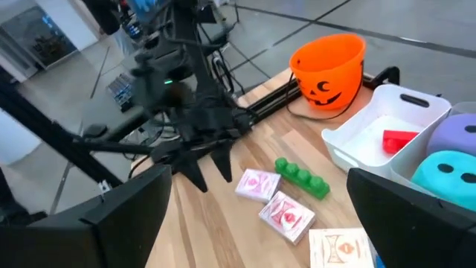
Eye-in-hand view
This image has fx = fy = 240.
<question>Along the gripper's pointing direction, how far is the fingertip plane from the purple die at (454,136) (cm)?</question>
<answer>24.9 centimetres</answer>
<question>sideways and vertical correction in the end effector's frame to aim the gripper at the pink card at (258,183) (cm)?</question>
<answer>3.4 centimetres to the right, then 23.6 centimetres down</answer>
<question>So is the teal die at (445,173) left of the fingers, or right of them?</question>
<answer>right</answer>
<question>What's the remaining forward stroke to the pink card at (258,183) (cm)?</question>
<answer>37.4 centimetres</answer>
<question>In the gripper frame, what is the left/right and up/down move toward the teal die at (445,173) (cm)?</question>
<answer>28.1 centimetres to the right, then 11.4 centimetres down</answer>
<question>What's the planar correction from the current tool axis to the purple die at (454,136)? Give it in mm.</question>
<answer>320 millimetres to the right, then 76 millimetres down</answer>
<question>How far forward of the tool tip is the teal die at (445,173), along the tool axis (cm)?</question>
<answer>20.2 centimetres</answer>
